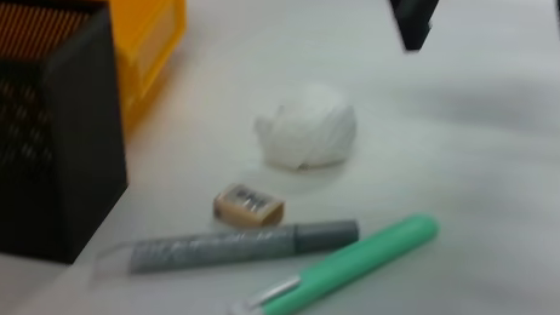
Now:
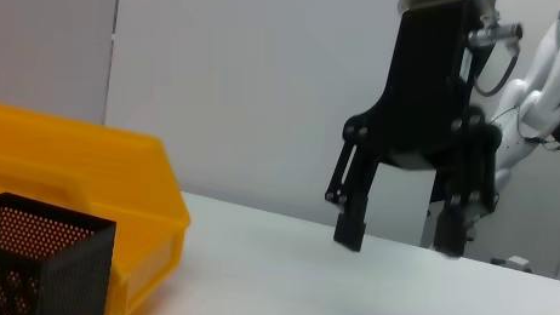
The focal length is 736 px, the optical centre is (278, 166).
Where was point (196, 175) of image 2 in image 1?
out of view
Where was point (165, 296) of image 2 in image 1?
[178, 64]
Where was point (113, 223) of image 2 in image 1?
[106, 2]
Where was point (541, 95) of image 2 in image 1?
out of view
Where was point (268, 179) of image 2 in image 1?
out of view
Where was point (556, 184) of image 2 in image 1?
out of view
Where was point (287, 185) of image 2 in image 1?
out of view
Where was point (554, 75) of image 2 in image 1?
out of view
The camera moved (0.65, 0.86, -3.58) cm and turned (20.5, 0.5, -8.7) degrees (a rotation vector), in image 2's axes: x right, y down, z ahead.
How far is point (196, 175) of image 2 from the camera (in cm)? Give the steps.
Same point in image 1: out of view, so can't triangulate
Estimated depth ≈ 89.4 cm
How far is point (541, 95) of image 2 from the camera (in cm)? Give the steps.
Same point in image 1: out of view, so can't triangulate
Estimated depth ≈ 191.1 cm
